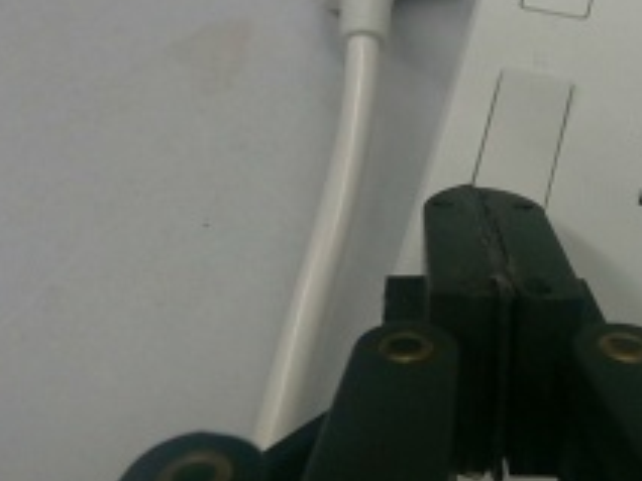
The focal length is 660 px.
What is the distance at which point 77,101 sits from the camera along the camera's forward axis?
0.567ft

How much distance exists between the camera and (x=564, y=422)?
73mm

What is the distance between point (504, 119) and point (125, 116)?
0.312ft

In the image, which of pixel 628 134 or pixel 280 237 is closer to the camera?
pixel 628 134

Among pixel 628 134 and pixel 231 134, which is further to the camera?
pixel 231 134

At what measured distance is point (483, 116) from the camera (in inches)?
4.76

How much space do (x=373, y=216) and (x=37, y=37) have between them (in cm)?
10.5

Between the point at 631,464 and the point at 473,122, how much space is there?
7.8 centimetres

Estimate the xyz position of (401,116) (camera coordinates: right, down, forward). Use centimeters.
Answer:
(1.9, -2.9, 15.2)

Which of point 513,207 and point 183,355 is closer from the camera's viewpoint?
point 513,207

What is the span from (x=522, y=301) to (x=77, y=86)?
0.457 ft

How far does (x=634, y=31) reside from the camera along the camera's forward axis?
0.12 meters

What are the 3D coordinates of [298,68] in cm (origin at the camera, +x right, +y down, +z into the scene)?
(-0.5, -4.3, 16.2)

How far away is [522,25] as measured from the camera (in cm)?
12.5

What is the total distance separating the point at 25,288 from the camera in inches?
6.21

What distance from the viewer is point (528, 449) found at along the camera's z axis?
0.08m

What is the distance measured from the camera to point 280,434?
4.83 inches

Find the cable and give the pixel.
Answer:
[328, 204]
